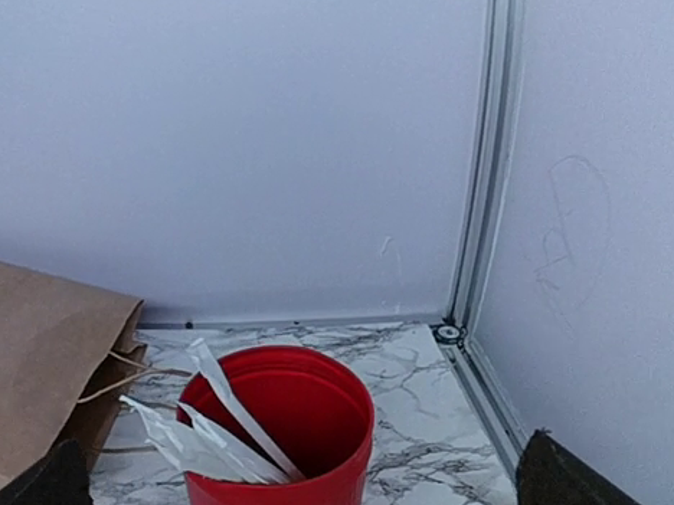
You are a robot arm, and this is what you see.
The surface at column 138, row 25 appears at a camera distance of 437 millimetres.
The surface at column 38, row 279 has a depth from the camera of 460 millimetres.
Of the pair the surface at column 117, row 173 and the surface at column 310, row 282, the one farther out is the surface at column 310, row 282.
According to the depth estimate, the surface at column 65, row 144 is 472 millimetres from the camera.
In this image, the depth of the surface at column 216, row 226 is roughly 543 millimetres.
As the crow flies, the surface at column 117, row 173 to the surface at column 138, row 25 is 161 millimetres.
